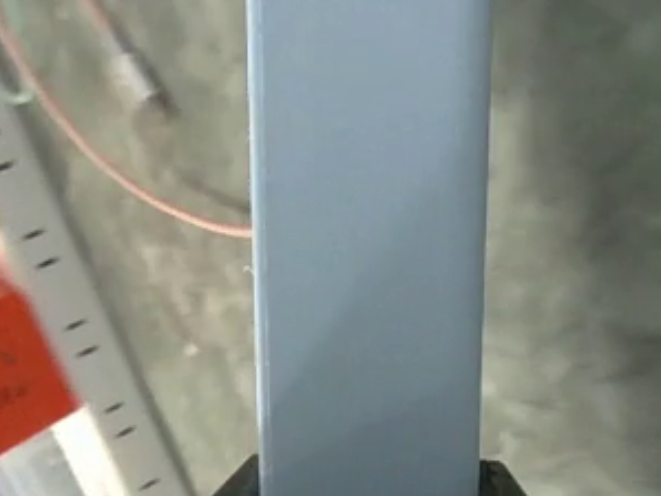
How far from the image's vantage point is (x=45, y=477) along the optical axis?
2.122 ft

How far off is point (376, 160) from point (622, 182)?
0.058 metres

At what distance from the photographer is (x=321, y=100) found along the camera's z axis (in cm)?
10.5

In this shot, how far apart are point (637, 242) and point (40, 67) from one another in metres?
0.264

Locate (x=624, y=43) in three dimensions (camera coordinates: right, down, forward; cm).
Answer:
(4.2, -2.9, 13.6)

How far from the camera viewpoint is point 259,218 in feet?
0.356

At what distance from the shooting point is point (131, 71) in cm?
28.1

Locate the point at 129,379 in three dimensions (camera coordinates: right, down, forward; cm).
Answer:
(-8.9, 5.9, 43.3)

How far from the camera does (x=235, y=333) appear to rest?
31.5 cm

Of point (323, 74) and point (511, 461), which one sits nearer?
point (323, 74)

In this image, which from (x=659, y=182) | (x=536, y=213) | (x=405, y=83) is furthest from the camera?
(x=536, y=213)

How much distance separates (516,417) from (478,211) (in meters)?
0.103

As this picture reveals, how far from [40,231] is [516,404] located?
0.860 feet

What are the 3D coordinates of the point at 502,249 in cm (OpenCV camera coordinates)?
(3.3, 0.0, 17.9)

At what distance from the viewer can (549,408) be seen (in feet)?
0.616

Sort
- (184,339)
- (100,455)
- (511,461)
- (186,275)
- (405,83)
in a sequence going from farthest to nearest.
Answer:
1. (100,455)
2. (184,339)
3. (186,275)
4. (511,461)
5. (405,83)

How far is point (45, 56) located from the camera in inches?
13.69

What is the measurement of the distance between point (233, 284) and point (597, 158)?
0.167 m

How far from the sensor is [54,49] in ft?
1.101

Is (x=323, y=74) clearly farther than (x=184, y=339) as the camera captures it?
No

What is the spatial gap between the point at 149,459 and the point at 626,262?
0.333 meters

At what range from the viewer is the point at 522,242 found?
174 mm

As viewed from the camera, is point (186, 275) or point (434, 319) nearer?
point (434, 319)
